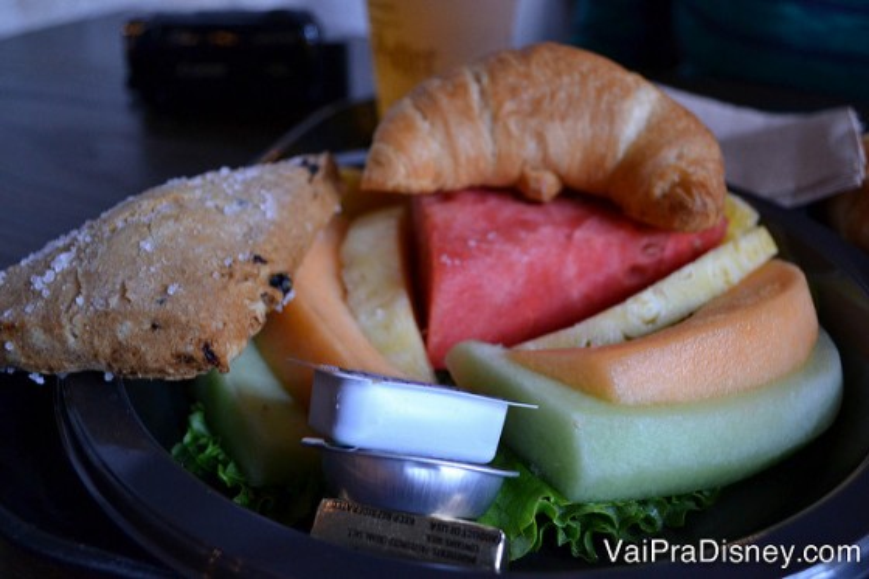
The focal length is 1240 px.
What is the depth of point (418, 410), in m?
0.29
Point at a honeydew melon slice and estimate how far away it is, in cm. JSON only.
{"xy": [652, 432], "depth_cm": 30.6}
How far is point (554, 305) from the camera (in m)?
0.37
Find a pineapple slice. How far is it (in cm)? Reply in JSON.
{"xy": [668, 294], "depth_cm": 36.2}
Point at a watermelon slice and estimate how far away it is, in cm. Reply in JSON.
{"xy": [531, 264], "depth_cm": 36.7}
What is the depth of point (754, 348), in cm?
32.3
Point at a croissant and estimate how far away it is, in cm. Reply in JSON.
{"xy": [551, 137], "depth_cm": 38.2}
